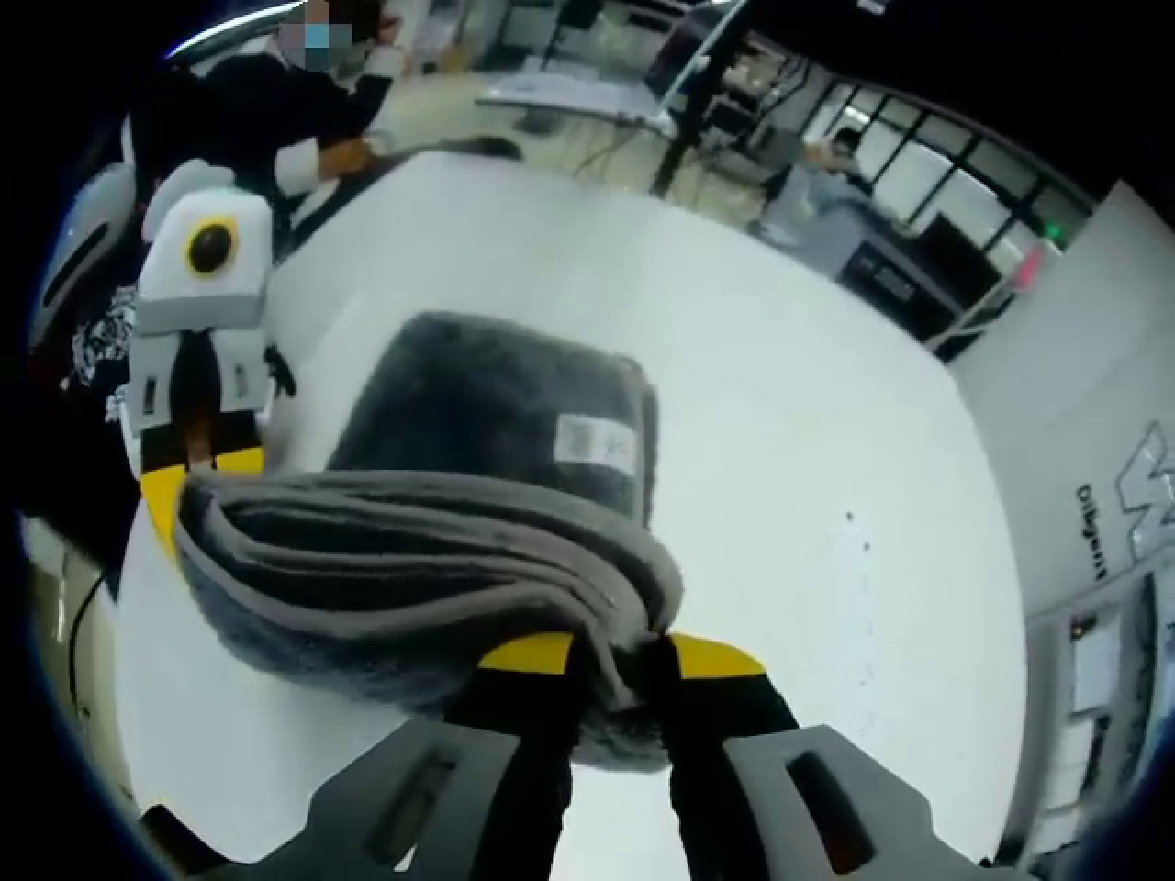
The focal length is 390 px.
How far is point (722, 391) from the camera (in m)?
0.326
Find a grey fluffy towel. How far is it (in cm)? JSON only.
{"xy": [447, 540], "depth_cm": 11.0}
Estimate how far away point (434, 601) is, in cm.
10.4
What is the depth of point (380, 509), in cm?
10.9
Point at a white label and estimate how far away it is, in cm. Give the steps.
Location: (584, 439)
Edges: (556, 435), (637, 451)
Size in the image = sqrt((637 - 556)**2 + (451 - 435)**2) = 83 px
Actual size ~ 4.9 cm
Depth = focal length * actual size / size in the image = 390 * 4.9 / 83 = 23.0 cm
